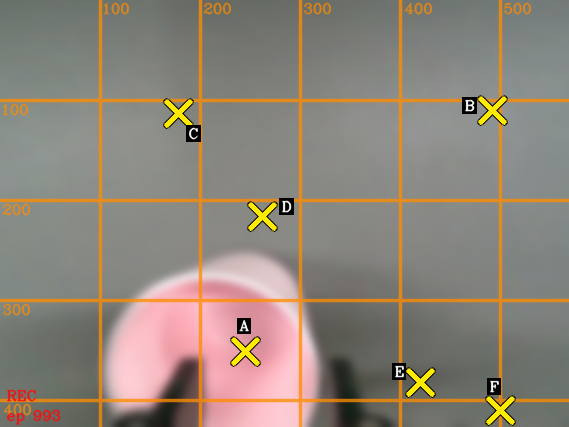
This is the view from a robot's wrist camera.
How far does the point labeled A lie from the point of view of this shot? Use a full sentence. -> In camera coordinates, the point labeled A has a depth of 0.23 meters.
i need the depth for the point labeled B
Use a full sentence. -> The distance between the camera and the point labeled B comes out to 0.25 meters.
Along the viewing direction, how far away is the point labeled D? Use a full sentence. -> The camera is separated from the point labeled D by 0.26 meters.
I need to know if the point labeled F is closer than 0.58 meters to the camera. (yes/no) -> yes
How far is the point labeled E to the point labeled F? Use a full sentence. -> A string stretched from the point labeled E to the point labeled F would measure 0.04 meters.
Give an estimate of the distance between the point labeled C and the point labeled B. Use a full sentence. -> As the crow flies, the point labeled C to the point labeled B is 0.16 meters.
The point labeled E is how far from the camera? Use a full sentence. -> The depth of the point labeled E is 0.25 meters.
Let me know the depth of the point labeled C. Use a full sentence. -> The distance between the lens and the point labeled C is 0.26 meters.
